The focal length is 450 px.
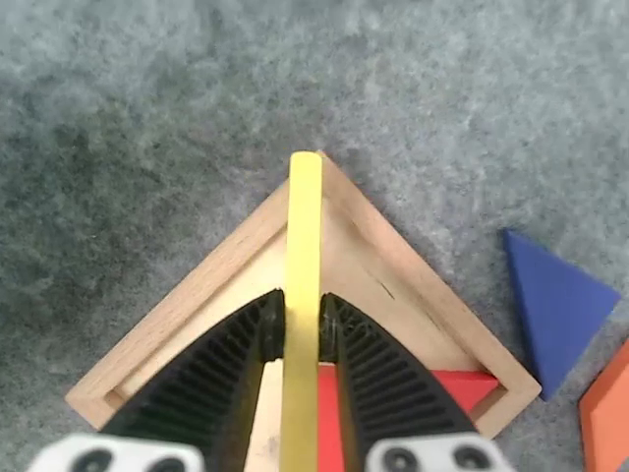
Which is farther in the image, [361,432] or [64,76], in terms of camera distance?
[64,76]

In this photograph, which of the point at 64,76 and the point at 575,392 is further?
the point at 575,392

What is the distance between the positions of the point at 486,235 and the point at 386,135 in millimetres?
53

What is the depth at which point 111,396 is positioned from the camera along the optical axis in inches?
6.15

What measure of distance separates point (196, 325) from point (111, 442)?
0.286 ft

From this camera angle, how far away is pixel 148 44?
0.150 meters

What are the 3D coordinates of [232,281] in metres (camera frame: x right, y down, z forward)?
(-0.027, 0.018, 0.158)

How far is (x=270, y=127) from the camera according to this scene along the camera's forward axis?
156 mm

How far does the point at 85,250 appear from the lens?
15.6cm

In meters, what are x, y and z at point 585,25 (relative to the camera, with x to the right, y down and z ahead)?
(0.100, -0.074, 0.161)

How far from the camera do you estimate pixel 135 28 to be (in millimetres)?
149

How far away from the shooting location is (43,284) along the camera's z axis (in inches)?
6.15

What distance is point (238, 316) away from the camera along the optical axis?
0.113 metres

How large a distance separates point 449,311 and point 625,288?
0.074 metres

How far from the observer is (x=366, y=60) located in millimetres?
156

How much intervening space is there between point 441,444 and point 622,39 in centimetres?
16.6

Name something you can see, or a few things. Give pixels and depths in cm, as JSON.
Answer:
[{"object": "blue triangle", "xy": [555, 306], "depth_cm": 16.3}]

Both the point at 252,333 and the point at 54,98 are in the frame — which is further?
the point at 54,98
